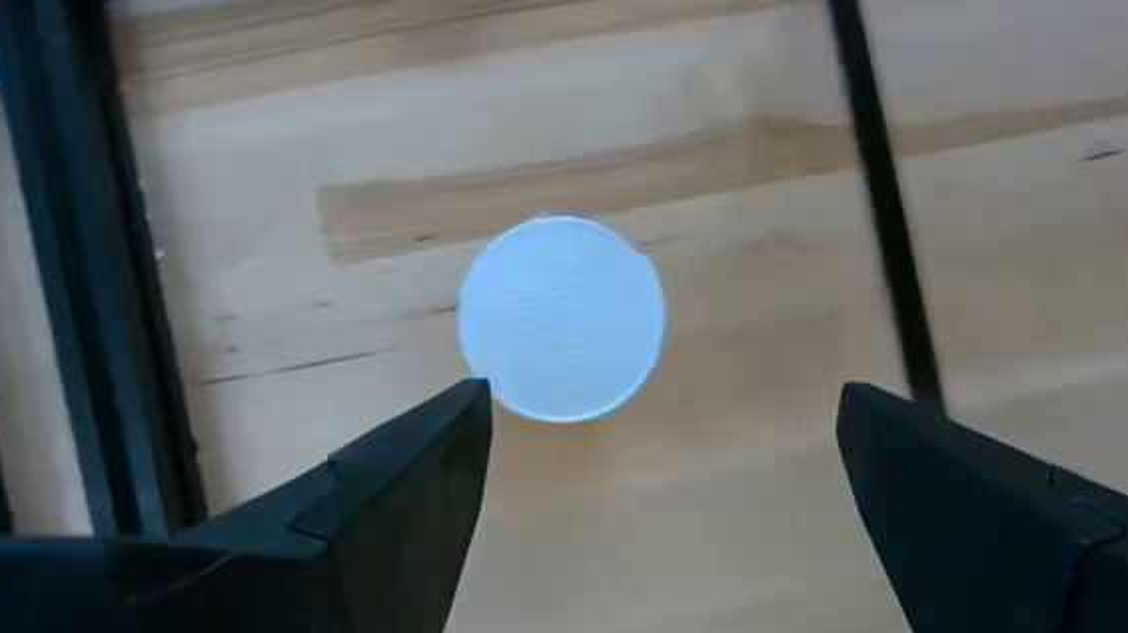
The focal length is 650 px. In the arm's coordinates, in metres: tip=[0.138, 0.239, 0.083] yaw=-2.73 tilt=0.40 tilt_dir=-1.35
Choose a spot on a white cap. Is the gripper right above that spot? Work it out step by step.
White cap: at (564, 316)
Spot straight below the gripper: (651, 393)
Error right in the image ≈ -0.020 m
Error up in the image ≈ 0.017 m
Image right, in the arm's axes = (cos(yaw), sin(yaw)) = (cos(-2.73), sin(-2.73)) = (-0.916, -0.400)
Image up, in the arm's axes = (-sin(yaw), cos(yaw)) = (0.400, -0.916)
Move = error right * image right + error up * image up = -0.020 * (-0.916, -0.400) + 0.017 * (0.400, -0.916) = (0.025, -0.008) m
New position = tip + move = (0.138, 0.239) + (0.025, -0.008) = (0.163, 0.231) m
Length of the move = sqrt(0.025^2 + (-0.008)^2) = 0.026 m
Lined up (within 0.02 m)? 0.026 >= 0.02, so no
